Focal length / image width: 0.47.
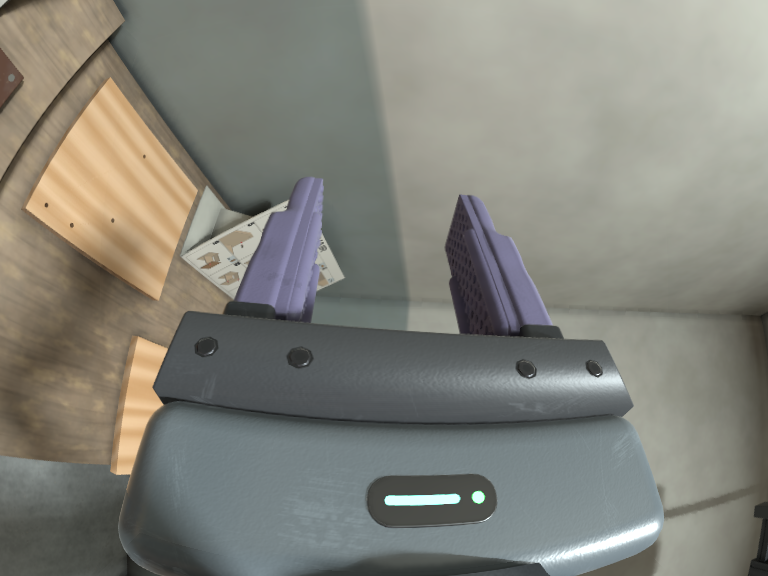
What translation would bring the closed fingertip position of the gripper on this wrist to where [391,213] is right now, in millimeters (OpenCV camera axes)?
(17, -152, 726)

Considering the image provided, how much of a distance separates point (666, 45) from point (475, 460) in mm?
630

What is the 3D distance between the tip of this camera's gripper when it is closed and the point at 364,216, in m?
0.766

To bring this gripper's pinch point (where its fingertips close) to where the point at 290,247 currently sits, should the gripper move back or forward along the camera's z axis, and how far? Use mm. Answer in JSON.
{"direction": "back", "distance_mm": 50}

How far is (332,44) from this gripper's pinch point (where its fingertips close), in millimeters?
460

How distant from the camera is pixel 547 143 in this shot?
59.0 centimetres

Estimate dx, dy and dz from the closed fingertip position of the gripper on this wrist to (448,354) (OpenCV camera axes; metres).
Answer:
(0.011, 0.044, -0.083)

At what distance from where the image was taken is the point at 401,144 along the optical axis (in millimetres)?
652

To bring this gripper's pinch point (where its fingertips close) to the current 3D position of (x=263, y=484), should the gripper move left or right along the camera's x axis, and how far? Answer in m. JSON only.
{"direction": "left", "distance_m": 0.018}

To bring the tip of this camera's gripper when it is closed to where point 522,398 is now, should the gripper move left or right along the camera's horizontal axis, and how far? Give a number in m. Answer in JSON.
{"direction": "right", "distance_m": 0.024}

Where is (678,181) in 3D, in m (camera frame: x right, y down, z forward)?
(0.647, -0.234, 0.586)

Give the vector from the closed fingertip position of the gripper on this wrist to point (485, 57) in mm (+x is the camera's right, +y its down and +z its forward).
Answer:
(150, -312, 299)

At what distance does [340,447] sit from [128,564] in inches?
80.29

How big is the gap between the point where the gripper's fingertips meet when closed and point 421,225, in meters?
0.779

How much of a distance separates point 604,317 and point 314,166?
4.122 ft

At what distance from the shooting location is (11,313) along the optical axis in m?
0.304

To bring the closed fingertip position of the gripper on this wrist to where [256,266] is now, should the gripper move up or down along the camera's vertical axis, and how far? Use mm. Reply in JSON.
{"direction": "down", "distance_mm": 26}

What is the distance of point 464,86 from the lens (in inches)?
19.99

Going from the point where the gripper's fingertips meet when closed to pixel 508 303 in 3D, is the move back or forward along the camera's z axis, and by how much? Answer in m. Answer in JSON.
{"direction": "back", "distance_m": 0.054}

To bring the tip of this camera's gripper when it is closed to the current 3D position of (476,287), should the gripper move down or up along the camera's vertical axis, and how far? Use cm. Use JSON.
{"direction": "down", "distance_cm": 3.1}
